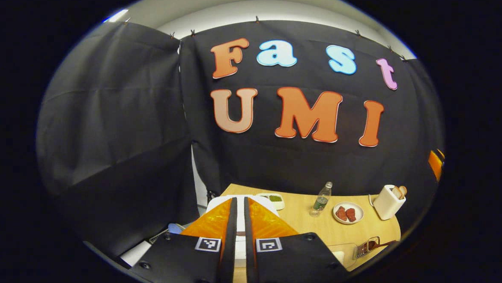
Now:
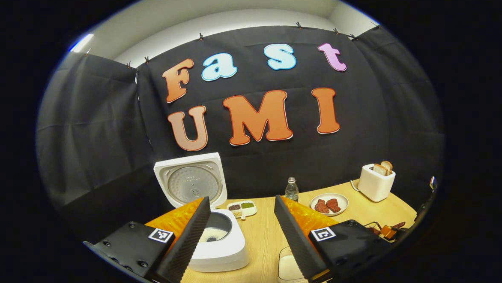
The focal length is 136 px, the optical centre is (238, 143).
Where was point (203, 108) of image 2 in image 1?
[254, 91]
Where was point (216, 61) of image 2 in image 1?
[274, 47]
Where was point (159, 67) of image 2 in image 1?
[206, 42]
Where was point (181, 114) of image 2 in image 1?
[228, 92]
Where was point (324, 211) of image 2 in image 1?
[343, 218]
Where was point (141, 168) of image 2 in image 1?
[172, 142]
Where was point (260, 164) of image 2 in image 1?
[298, 161]
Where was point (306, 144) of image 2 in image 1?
[345, 151]
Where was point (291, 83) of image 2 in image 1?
[348, 89]
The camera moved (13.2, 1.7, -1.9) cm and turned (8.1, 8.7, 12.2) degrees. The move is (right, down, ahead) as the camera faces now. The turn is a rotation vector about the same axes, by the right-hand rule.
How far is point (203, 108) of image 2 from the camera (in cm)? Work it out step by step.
Match in image 1: (254, 91)
Lens distortion: too large to triangulate
Depth ≈ 79.9 cm
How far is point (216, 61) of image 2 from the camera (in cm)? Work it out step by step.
Match in image 1: (274, 47)
Lens distortion: too large to triangulate
Depth ≈ 73.3 cm
